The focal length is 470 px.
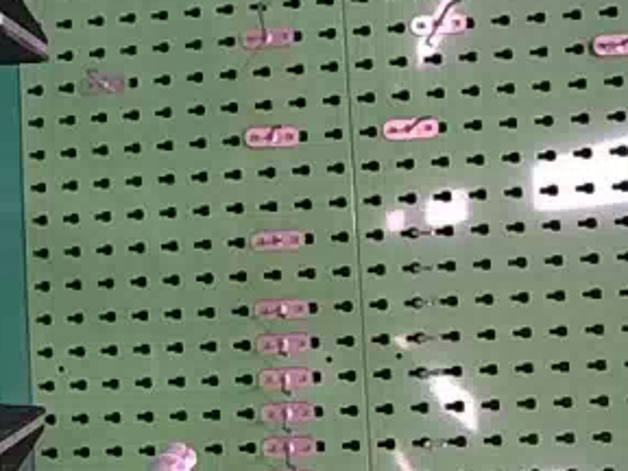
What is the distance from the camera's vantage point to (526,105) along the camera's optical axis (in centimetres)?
70.0

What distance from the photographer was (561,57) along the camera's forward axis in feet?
2.307

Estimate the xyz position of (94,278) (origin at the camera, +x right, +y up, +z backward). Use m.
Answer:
(-0.328, -0.064, -0.678)

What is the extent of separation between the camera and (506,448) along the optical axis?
690 millimetres

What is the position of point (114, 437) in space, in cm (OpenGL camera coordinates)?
(-29.7, -30.0, -67.4)

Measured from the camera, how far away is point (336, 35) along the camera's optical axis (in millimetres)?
695

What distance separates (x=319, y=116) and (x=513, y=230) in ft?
1.071

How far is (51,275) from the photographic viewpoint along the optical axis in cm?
67.5

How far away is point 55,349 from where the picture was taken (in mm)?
672

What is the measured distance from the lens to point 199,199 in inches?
26.95

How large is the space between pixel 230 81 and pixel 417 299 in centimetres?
42.2

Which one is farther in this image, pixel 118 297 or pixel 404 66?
pixel 404 66

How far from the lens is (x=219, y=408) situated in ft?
2.224

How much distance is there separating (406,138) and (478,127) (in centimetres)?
11.0

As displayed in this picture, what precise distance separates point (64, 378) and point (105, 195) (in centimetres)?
28.2

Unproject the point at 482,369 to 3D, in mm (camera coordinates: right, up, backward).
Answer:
(242, -194, -704)

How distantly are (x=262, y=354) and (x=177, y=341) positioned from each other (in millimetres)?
127

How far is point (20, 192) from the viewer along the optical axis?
0.667 m

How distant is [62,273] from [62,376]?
0.505 ft
